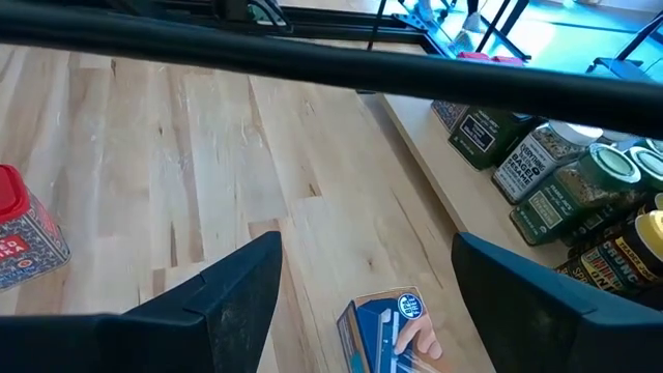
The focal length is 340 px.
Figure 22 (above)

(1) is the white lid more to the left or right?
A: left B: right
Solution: B
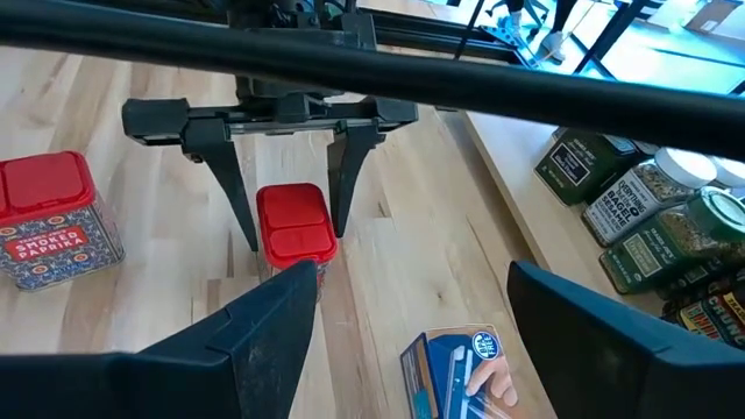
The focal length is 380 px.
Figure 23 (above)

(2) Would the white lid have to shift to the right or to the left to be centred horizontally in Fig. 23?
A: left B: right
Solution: A
